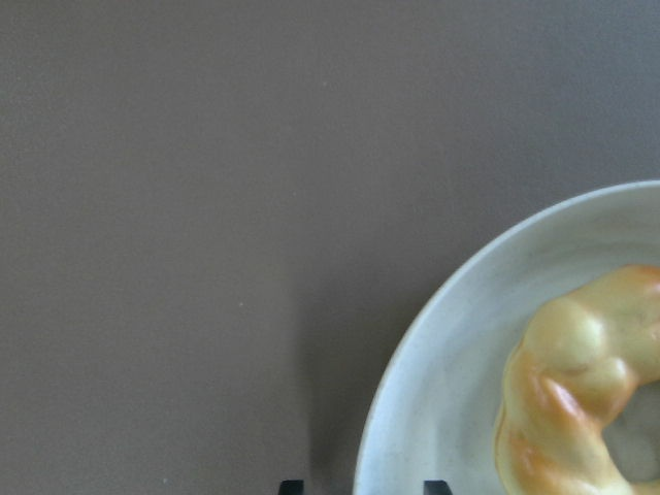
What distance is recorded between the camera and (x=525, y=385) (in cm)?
14.9

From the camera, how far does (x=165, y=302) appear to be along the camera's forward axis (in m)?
0.166

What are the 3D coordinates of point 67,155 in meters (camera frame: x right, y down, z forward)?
(-0.091, -0.033, 0.166)

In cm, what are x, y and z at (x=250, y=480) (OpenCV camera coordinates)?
(-2.8, 7.9, 16.6)

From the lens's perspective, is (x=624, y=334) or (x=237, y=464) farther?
(x=237, y=464)

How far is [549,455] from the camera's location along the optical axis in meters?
0.145

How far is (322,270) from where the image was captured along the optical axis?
16.9 centimetres

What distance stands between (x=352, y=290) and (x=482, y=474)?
7.8 cm

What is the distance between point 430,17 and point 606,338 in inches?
4.89

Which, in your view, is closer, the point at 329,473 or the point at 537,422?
the point at 537,422

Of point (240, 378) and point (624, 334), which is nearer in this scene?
point (624, 334)

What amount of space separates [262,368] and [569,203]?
114 mm

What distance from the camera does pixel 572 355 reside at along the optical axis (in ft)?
0.474

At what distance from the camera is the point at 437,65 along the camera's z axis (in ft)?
0.567

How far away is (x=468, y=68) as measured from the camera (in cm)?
17.3

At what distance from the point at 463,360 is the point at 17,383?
153mm

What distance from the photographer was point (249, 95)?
0.169 meters

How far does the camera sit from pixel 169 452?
0.540ft

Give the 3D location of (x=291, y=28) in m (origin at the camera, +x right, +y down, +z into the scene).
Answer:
(-0.014, -0.079, 0.171)

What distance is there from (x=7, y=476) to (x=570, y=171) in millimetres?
224

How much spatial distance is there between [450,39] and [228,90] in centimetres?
8.2
